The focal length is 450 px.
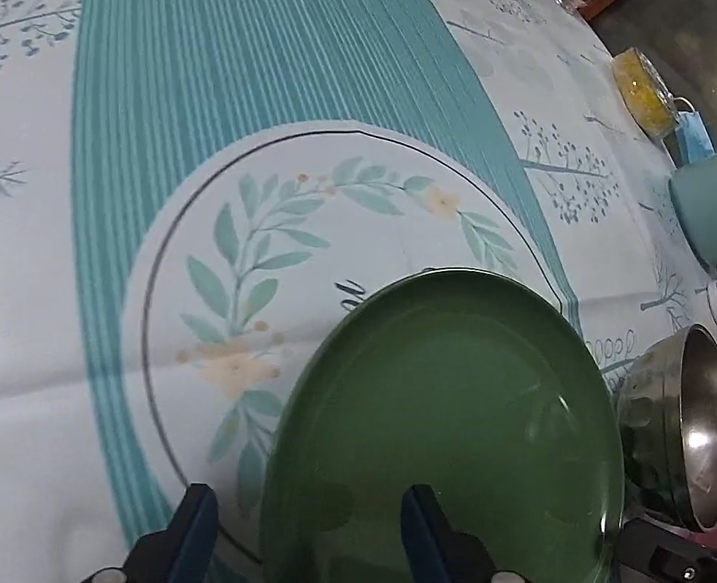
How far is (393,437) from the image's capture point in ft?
0.462

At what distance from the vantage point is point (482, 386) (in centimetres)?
16.4

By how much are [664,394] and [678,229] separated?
0.302 meters

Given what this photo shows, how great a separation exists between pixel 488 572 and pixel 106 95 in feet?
0.645

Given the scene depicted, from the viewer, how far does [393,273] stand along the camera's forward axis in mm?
175

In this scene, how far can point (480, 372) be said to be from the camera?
165 millimetres

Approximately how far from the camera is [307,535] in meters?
0.114

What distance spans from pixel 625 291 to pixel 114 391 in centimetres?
29.4

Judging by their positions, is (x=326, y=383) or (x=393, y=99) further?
(x=393, y=99)

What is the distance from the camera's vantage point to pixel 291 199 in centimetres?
16.6

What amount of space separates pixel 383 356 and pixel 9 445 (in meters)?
0.121

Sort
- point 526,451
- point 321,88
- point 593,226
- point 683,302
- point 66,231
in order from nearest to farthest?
point 66,231 → point 526,451 → point 321,88 → point 593,226 → point 683,302

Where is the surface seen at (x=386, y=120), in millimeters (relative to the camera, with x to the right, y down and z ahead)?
(15, -83, 206)

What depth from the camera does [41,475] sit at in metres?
0.096

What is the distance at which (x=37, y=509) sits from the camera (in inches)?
3.62

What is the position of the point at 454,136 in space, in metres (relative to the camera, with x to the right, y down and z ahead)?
(0.052, -0.083, 0.226)

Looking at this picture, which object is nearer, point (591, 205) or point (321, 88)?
point (321, 88)
